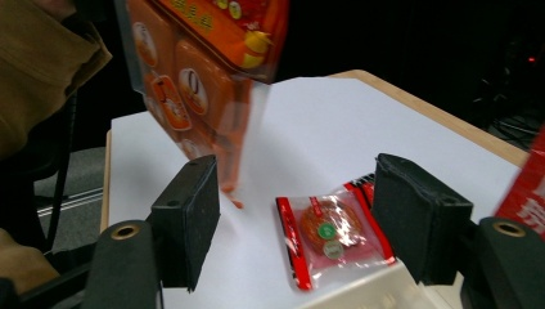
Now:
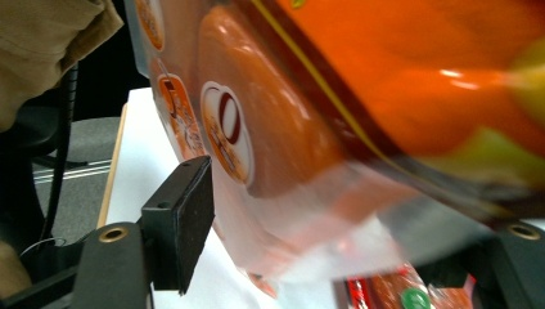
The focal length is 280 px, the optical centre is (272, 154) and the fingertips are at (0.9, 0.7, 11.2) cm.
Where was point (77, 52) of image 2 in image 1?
[79, 80]
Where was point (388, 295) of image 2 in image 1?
[310, 230]
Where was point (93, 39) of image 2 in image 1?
[91, 69]
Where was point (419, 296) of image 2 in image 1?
[328, 227]
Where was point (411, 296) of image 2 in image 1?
[324, 228]
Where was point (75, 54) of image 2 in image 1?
[77, 82]
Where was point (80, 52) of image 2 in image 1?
[81, 79]
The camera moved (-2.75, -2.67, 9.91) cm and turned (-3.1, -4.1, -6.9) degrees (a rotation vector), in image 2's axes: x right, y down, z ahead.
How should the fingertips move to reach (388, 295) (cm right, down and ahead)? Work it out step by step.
In image 1: (310, 230)
Lens distortion: small
With the camera's turn undone = (310, 230) rotated by (3.1, 4.1, 6.9) degrees = (321, 220)
Parallax in y = 220 - 295 = -75 px
Pixels from centre = 220 - 154 = 66 px
Depth = (focal length × move down - pixels from centre × move ahead) / parallax = (280 × (-2.67) - 66 × 9.91) / (-75) = (-747.6 - 654.06) / (-75) = -1401.66 / (-75) = 18.7 cm
Right of the camera ≈ 7.9 cm
Down from the camera ≈ 9.5 cm
Offset = (right, down, depth) - fingertips = (7.9, 9.5, 18.7) - (0.9, 0.7, 11.2) = (7.0, 8.8, 7.5) cm
Is that point where the fingertips would close? no
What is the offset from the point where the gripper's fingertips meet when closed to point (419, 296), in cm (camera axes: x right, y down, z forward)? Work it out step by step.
In image 1: (328, 227)
Lens distortion: small
With the camera's turn undone = (328, 227) rotated by (3.1, 4.1, 6.9) degrees = (340, 219)
Parallax in x = 340 - 419 = -79 px
Pixels from centre = 340 - 272 = 68 px
Depth = (focal length × move right - pixels from centre × move ahead) / parallax = (280 × (-2.75) - 68 × 9.91) / (-79) = (-770 - 673.88) / (-79) = -1443.88 / (-79) = 18.3 cm
Right of the camera ≈ 9.8 cm
Down from the camera ≈ 9.4 cm
Offset = (right, down, depth) - fingertips = (9.8, 9.4, 18.3) - (0.9, 0.7, 11.2) = (8.9, 8.7, 7.1) cm
Is that point where the fingertips would close? no
